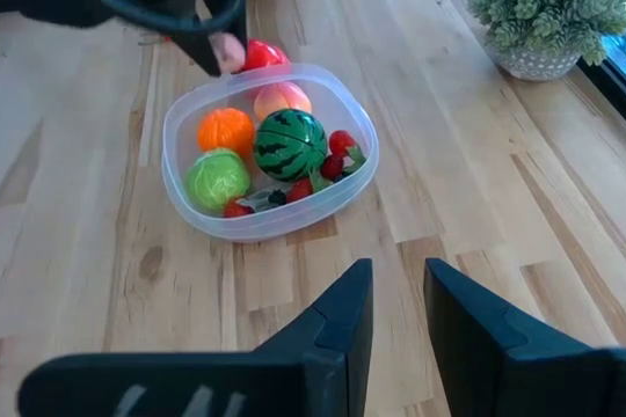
the striped green melon at pixel (292, 138) span across = 5.5 cm
the pale green ball at pixel (217, 174) span across = 5.0 cm
the striped green melon at pixel (292, 138) z-depth = 29.1 cm
